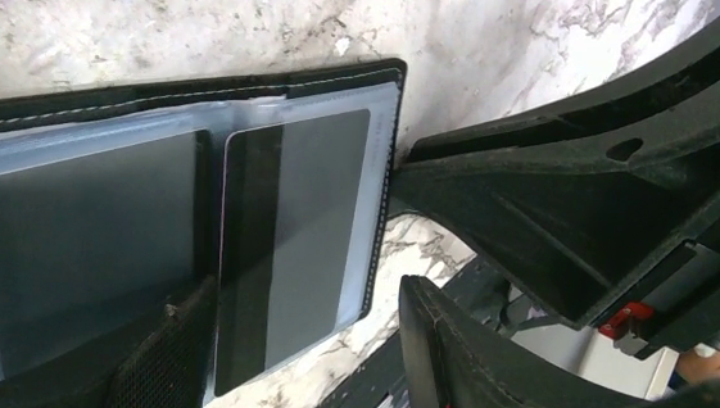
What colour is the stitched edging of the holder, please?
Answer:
The stitched edging is black.
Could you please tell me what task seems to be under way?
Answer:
Handling a card in a plastic sleeve holder
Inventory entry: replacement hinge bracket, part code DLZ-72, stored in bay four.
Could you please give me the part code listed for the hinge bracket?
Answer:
DLZ-72
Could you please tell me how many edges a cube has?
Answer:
A cube has twelve edges.
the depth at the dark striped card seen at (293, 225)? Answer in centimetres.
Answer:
16.3
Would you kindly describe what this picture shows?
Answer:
A close-up view shows black gripper parts around an open, stitched holder with clear plastic sleeves and a grey card with a dark stripe, on a marble-patterned surface.
